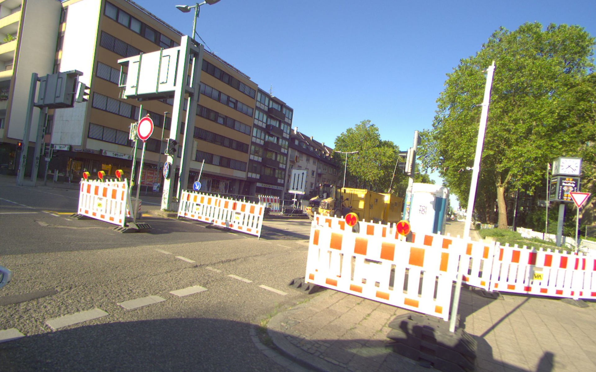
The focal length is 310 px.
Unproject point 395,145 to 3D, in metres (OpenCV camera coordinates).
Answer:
(23.94, -11.68, 76.17)

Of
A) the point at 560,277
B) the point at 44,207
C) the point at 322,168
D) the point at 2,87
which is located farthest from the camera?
the point at 322,168

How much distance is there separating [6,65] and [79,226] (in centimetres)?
3949

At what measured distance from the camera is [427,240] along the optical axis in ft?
23.3

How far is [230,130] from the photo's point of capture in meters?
44.8

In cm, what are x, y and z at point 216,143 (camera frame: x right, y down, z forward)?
(-1195, -715, 4420)

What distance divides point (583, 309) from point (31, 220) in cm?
1273

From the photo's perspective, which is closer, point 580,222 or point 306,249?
point 306,249

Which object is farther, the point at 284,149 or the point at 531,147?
the point at 284,149

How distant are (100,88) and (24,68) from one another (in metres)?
8.41

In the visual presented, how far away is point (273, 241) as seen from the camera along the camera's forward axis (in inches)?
379

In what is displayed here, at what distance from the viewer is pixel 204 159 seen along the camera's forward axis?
4115 cm

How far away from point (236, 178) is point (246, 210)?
3793cm

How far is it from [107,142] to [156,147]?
555 centimetres

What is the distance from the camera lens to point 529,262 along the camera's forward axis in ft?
21.5

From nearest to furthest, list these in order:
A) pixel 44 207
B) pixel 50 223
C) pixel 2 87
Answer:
1. pixel 50 223
2. pixel 44 207
3. pixel 2 87

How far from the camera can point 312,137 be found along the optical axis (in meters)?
79.1

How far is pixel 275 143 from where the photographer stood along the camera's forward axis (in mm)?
54354

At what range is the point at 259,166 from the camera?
170ft

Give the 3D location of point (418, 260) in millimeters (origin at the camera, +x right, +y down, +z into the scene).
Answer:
(1681, 902, 4307)

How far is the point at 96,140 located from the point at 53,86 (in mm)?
11228

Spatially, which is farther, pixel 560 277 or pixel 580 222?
pixel 580 222

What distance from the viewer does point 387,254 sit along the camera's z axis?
4497mm
